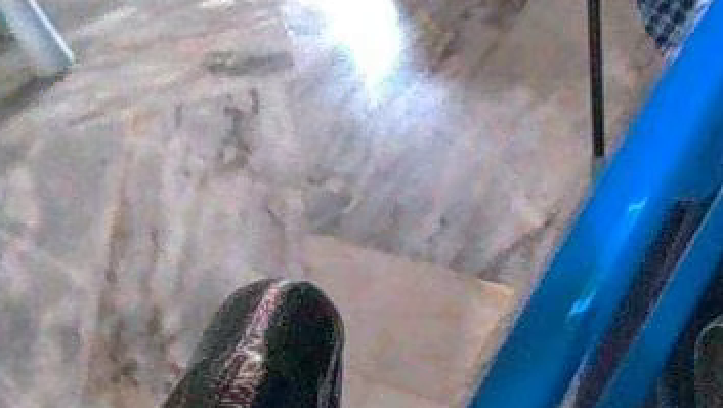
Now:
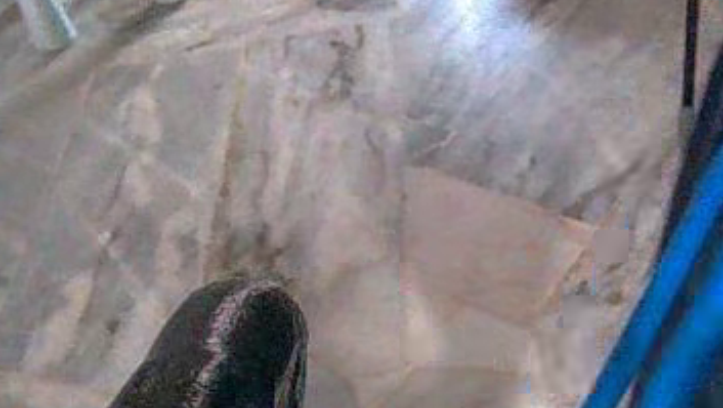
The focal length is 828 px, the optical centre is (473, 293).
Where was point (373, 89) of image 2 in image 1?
[271, 156]
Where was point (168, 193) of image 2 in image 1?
[48, 281]
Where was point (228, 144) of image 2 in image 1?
[114, 223]
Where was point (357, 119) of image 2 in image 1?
[255, 189]
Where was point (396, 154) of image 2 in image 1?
[297, 224]
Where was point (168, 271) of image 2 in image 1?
[48, 369]
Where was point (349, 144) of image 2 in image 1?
[246, 216]
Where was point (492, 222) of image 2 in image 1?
[403, 291]
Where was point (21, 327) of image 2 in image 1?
out of view
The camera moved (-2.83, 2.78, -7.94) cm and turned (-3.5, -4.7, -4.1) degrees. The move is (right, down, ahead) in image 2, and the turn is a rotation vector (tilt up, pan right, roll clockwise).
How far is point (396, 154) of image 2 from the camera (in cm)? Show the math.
In image 1: (297, 224)
Lens distortion: small
Corrected for the turn = (297, 224) rotated by (3.5, 4.7, 4.1) degrees = (373, 164)
Shift in x = 373 - 396 = -23 px
Pixels from centre = 373 - 473 = -100 px
Depth = (focal length * move right - pixels from centre * move ahead) / shift = (828 * (-2.83) - (-100) * (-7.94)) / (-23) = (-2343.24 - 794) / (-23) = -3137.24 / (-23) = 136.4 cm
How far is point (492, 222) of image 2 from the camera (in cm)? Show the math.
In image 1: (403, 291)
Lens distortion: small
Corrected for the turn = (403, 291) rotated by (3.5, 4.7, 4.1) degrees = (473, 238)
Shift in x = 473 - 492 = -19 px
Pixels from centre = 473 - 473 = 0 px
Depth = (focal length * move right - pixels from centre * move ahead) / shift = (828 * (-2.83) - 0 * (-7.94)) / (-19) = (-2343.24 - 0) / (-19) = -2343.24 / (-19) = 123.3 cm
